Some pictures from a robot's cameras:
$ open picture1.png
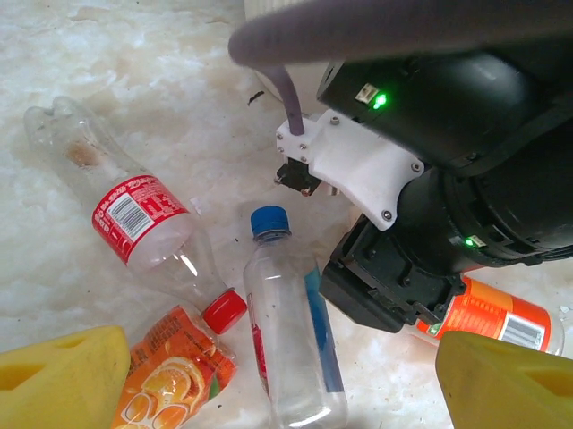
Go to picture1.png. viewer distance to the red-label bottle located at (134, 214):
249 mm
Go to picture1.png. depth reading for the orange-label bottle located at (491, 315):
235 mm
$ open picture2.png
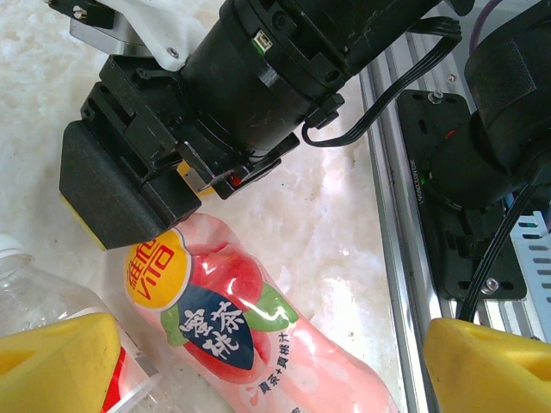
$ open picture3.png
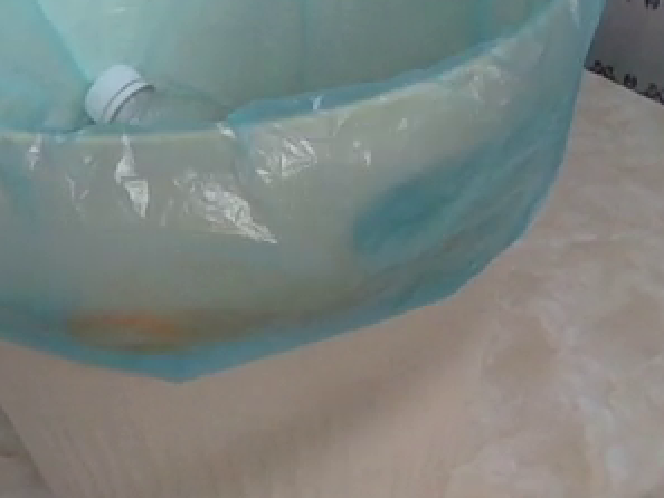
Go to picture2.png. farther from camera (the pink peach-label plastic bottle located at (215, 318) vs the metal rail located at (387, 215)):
the metal rail
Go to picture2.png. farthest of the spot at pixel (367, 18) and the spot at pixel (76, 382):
the spot at pixel (367, 18)
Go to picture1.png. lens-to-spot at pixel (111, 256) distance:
299 mm
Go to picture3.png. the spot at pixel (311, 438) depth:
307 mm
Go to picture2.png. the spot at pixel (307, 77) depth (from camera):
127 mm
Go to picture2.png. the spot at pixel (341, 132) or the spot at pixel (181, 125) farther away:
the spot at pixel (341, 132)
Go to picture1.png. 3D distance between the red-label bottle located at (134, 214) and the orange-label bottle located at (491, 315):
255 mm
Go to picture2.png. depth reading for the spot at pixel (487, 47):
196 mm
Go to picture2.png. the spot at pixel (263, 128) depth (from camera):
144 mm
